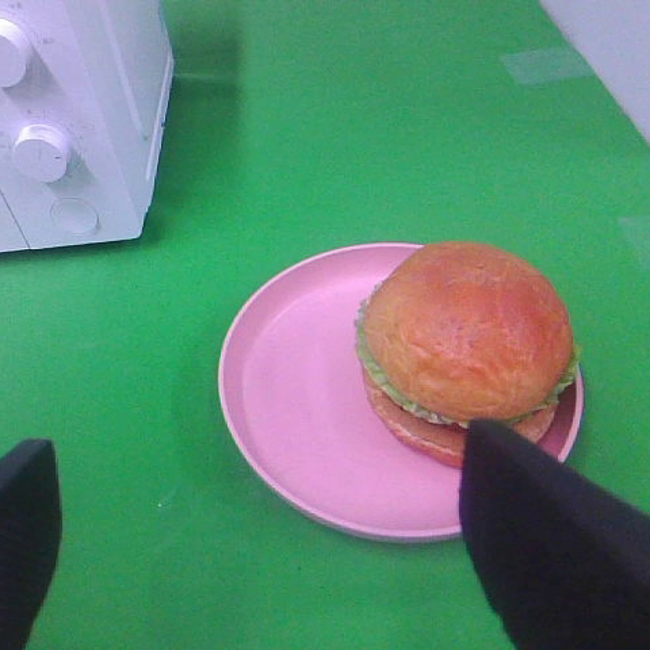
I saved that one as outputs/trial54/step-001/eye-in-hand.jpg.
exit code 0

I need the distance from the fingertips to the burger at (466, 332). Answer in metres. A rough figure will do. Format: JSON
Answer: {"answer_m": 0.23}
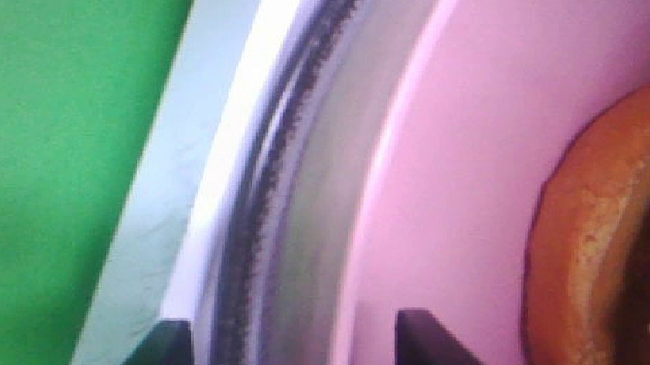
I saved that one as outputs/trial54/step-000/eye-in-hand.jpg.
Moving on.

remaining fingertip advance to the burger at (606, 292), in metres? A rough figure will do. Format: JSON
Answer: {"answer_m": 0.05}
